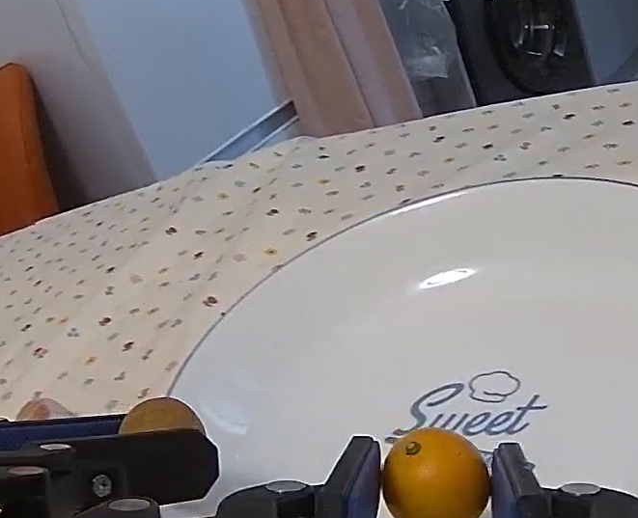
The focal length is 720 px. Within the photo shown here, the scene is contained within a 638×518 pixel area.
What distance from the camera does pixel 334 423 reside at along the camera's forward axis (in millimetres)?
257

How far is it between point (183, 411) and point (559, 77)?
6.398 feet

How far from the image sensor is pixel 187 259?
0.46m

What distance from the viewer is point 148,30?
110.1 centimetres

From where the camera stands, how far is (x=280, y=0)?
49.00 inches

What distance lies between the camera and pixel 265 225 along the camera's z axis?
448mm

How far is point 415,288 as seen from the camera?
0.29m

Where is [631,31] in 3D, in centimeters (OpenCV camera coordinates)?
(107.9, -82.3, 228.6)

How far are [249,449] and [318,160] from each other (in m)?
0.30

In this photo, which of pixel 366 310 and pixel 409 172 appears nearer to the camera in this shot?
pixel 366 310

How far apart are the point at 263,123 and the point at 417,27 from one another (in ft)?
1.48

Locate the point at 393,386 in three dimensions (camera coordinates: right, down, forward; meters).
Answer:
(0.027, 0.047, 0.263)

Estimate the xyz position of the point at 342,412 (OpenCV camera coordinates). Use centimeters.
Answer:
(0.8, 5.6, 26.1)

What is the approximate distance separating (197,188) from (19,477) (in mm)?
470

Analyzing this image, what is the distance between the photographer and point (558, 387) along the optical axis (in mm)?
229

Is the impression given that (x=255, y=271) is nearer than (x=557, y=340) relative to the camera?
No

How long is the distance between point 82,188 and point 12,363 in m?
0.89

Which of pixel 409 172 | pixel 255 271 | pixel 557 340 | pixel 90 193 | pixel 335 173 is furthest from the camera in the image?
pixel 90 193

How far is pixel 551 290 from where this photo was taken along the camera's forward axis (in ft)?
0.86

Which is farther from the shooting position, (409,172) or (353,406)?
(409,172)

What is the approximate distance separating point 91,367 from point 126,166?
0.82 meters

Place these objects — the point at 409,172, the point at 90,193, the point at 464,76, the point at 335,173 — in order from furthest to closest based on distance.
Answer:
the point at 464,76
the point at 90,193
the point at 335,173
the point at 409,172

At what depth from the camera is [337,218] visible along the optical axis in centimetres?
42.5
